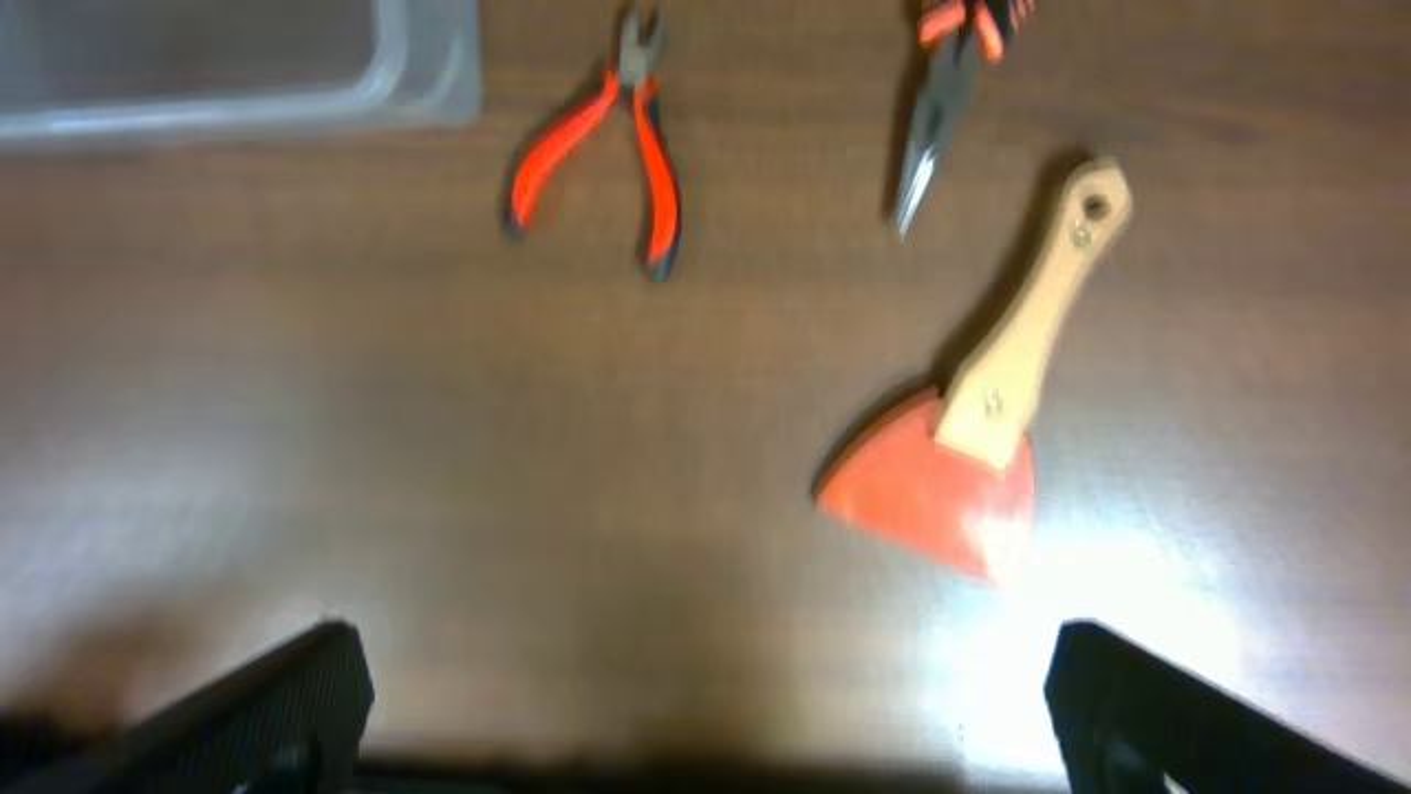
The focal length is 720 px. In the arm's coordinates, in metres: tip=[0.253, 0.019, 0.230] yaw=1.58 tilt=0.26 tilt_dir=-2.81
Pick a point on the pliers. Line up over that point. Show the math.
Pliers: at (629, 84)
Where the gripper would land: (745, 375)
Error right in the image ≈ -0.050 m
Error up in the image ≈ 0.124 m
Image right, in the arm's axes = (cos(yaw), sin(yaw)) = (cos(1.58), sin(1.58)) = (-0.009, 1.000)
Image up, in the arm's axes = (-sin(yaw), cos(yaw)) = (-1.000, -0.009)
Move = error right · image right + error up · image up = -0.050 · (-0.009, 1.000) + 0.124 · (-1.000, -0.009) = (-0.124, -0.051) m
Goal = tip + move = (0.253, 0.019) + (-0.124, -0.051) = (0.129, -0.032) m
Distance to move = √((-0.124)² + (-0.051)²) = 0.134 m
Lined up already (within 0.02 m)? 0.134 ≥ 0.02, so no
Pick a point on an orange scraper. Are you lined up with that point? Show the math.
Orange scraper: at (929, 484)
Where the gripper would land: (745, 375)
Error right in the image ≈ 0.085 m
Error up in the image ≈ -0.048 m
Image right, in the arm's axes = (cos(yaw), sin(yaw)) = (cos(1.58), sin(1.58)) = (-0.009, 1.000)
Image up, in the arm's axes = (-sin(yaw), cos(yaw)) = (-1.000, -0.009)
Move = error right · image right + error up · image up = 0.085 · (-0.009, 1.000) + (-0.048) · (-1.000, -0.009) = (0.047, 0.085) m
Goal = tip + move = (0.253, 0.019) + (0.047, 0.085) = (0.300, 0.104) m
Distance to move = √(0.047² + 0.085²) = 0.097 m
Lined up (within 0.02 m)? 0.097 ≥ 0.02, so no
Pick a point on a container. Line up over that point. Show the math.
Container: at (124, 69)
Where the gripper would land: (745, 375)
Error right in the image ≈ -0.290 m
Error up in the image ≈ 0.139 m
Image right, in the arm's axes = (cos(yaw), sin(yaw)) = (cos(1.58), sin(1.58)) = (-0.009, 1.000)
Image up, in the arm's axes = (-sin(yaw), cos(yaw)) = (-1.000, -0.009)
Move = error right · image right + error up · image up = -0.290 · (-0.009, 1.000) + 0.139 · (-1.000, -0.009) = (-0.136, -0.291) m
Goal = tip + move = (0.253, 0.019) + (-0.136, -0.291) = (0.117, -0.272) m
Distance to move = √((-0.136)² + (-0.291)²) = 0.321 m
Lined up already (within 0.02 m)? 0.321 ≥ 0.02, so no
